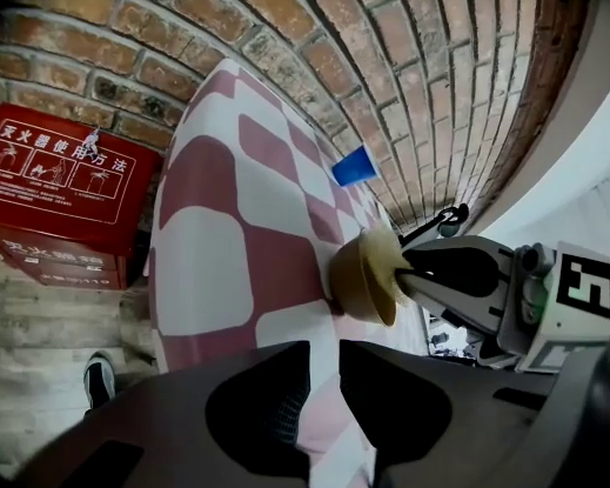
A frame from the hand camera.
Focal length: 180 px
| depth to the spot at column 301, row 162 | 24.1 cm |
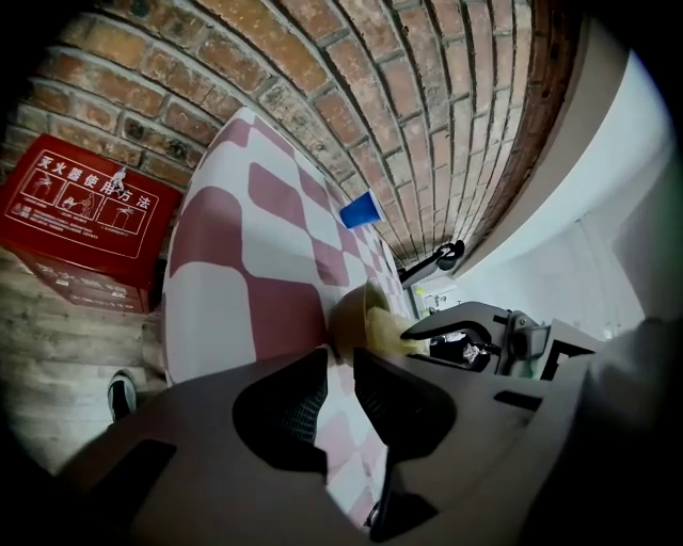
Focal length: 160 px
| depth to the spot at column 362, row 125 | 23.7 cm |
